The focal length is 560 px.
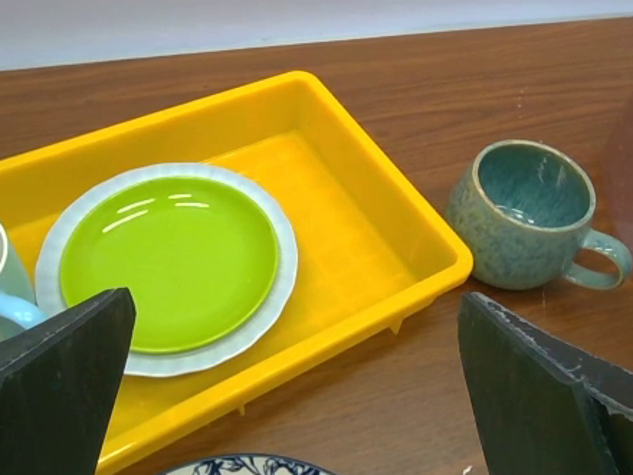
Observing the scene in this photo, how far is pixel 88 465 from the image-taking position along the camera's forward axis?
0.123 metres

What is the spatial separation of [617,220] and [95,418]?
1.614 feet

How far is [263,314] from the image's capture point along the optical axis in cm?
38.3

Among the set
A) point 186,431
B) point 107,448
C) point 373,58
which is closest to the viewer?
point 107,448

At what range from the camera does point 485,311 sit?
12.7 centimetres

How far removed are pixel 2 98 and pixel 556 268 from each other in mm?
525

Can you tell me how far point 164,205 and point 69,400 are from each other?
345mm

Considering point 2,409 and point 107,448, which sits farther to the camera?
point 107,448

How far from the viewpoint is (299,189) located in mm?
499

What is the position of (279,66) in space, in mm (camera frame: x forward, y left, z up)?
(603, 40, 185)

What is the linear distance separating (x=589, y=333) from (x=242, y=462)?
0.290 m

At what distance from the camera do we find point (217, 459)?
0.303 meters

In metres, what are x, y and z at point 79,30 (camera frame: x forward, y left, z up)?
(0.585, 0.251, 0.219)

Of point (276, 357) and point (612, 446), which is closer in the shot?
point (612, 446)

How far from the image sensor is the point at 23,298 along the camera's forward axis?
0.344 m

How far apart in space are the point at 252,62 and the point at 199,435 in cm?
39.5

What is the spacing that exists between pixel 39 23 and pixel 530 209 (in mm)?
517

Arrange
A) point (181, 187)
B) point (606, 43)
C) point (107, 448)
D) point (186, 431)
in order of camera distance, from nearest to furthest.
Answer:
point (107, 448)
point (186, 431)
point (181, 187)
point (606, 43)

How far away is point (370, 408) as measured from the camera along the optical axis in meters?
0.391

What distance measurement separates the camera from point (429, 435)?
38.2 cm

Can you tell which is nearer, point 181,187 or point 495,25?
point 181,187

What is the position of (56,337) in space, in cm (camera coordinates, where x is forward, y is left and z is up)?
(10.8, 5.0, -1.9)

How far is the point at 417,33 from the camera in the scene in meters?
0.662
